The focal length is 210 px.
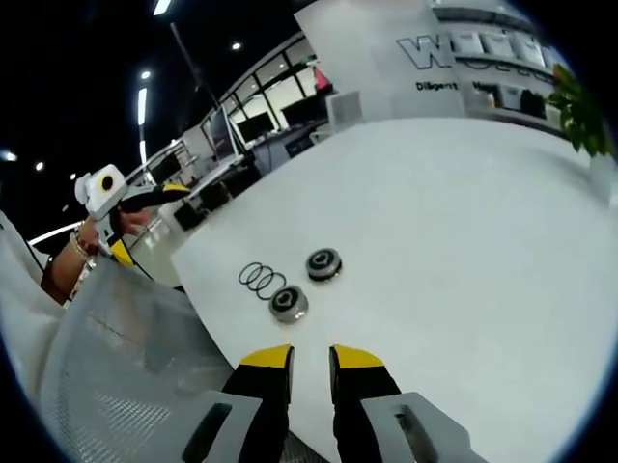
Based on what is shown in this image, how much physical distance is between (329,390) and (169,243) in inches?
173.72

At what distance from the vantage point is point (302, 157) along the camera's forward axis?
0.767 metres

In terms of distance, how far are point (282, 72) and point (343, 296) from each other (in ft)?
13.956

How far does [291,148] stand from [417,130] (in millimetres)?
1800

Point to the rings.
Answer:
[262,278]

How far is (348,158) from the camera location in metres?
0.558

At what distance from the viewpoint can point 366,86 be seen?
5.928ft

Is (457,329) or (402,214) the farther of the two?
(402,214)

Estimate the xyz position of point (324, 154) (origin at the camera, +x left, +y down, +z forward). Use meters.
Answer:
(-0.049, -0.335, 0.690)

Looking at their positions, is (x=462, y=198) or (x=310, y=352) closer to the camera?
(x=310, y=352)

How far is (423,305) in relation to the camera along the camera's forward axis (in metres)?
0.165

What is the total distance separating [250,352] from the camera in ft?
0.641

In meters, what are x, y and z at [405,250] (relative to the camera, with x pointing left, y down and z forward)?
(-0.111, 0.004, 0.225)

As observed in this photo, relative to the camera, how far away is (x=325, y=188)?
0.438 meters

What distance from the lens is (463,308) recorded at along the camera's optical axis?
0.143 metres

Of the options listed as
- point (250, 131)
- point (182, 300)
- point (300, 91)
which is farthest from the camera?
point (300, 91)

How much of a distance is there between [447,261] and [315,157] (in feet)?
2.061

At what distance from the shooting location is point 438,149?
0.416 meters
